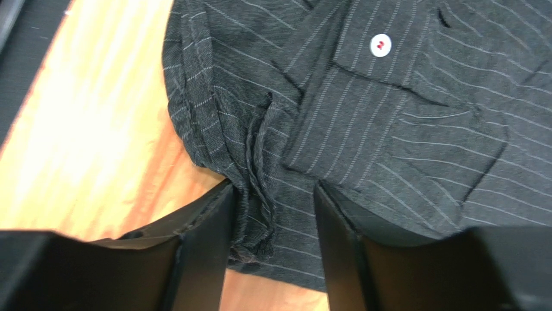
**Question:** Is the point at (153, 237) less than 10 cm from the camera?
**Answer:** yes

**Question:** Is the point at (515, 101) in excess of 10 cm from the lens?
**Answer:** yes

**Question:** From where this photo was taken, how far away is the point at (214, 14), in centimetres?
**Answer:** 13.3

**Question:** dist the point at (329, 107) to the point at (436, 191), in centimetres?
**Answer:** 8.9

